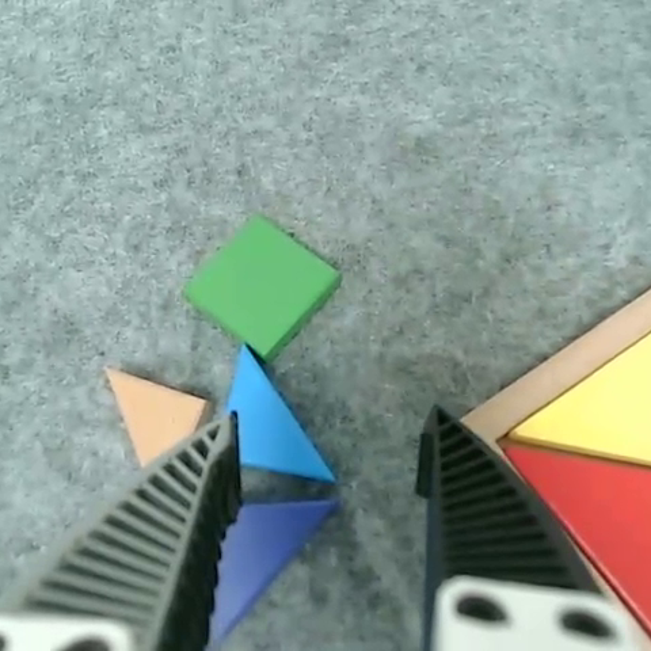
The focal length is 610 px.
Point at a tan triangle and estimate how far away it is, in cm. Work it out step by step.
Location: (155, 407)
Endpoints: (122, 418), (189, 393)
Span in the image = sqrt((189 - 122)^2 + (418 - 393)^2) = 72 px
Actual span: about 1.9 cm
Depth = focal length * actual span / span in the image = 610 * 1.9 / 72 = 16.1 cm
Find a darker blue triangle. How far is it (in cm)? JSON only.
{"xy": [263, 543], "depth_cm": 14.7}
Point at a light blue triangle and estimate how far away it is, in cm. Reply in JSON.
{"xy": [270, 427], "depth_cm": 15.8}
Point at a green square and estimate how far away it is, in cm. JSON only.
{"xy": [263, 285], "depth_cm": 17.1}
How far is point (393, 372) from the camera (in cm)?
16.7
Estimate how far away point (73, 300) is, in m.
0.186
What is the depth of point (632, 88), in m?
0.189
